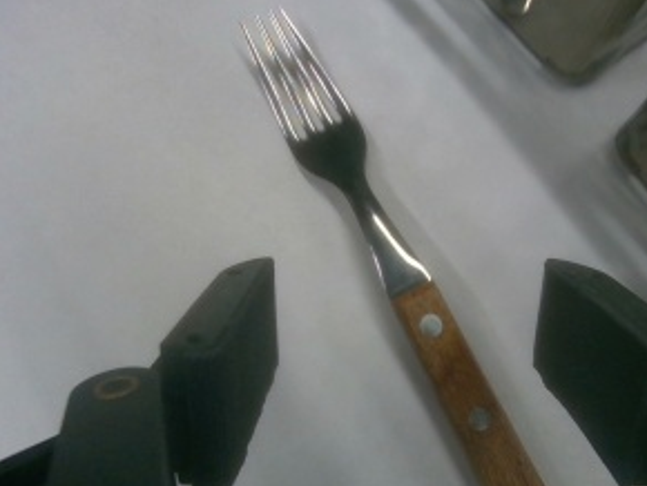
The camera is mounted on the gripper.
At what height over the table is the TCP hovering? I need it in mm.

The drop is 39 mm.

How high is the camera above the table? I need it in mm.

It's 150 mm up.

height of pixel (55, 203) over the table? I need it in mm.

It's 0 mm up.

